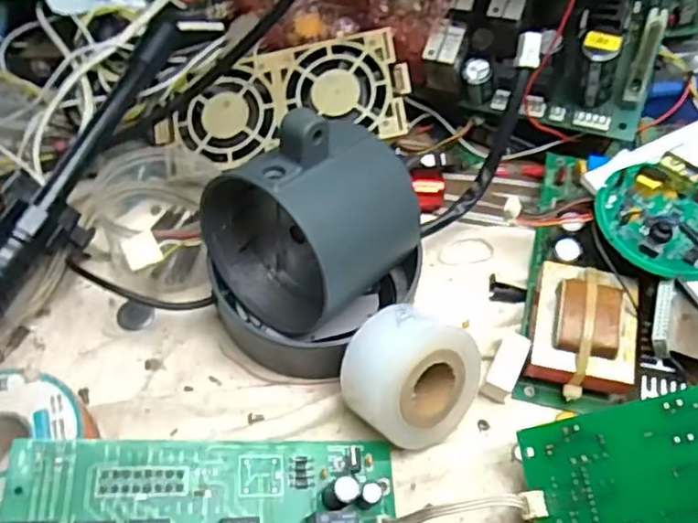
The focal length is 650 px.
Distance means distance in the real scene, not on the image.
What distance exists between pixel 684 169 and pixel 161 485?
289 mm

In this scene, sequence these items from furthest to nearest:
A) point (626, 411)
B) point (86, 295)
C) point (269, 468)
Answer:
point (86, 295) > point (269, 468) > point (626, 411)

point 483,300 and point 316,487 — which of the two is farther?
point 483,300

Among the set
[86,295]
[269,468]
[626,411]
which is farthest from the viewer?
[86,295]

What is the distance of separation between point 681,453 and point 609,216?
133mm

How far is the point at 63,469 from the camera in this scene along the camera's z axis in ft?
0.859

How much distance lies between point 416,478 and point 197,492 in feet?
0.329

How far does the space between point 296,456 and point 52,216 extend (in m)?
0.165

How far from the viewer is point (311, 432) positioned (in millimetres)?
315

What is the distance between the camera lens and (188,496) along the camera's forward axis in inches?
10.64

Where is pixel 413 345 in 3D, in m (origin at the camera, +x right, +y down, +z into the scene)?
(0.028, 0.036, 0.284)

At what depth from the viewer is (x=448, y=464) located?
1.012ft

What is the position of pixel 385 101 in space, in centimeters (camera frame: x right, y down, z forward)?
(2.0, -8.9, 36.3)

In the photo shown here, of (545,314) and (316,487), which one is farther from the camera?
(545,314)

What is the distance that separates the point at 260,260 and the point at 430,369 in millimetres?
105

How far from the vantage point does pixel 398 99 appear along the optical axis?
0.361 meters

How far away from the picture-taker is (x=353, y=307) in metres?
0.337

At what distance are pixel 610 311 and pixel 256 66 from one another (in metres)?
0.234

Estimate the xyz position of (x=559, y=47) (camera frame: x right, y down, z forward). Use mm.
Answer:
(117, -119, 362)

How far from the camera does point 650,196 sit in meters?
0.335

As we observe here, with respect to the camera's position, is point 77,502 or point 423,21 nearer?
point 77,502

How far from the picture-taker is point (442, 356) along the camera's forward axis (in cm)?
29.2

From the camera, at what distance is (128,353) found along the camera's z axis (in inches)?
13.21
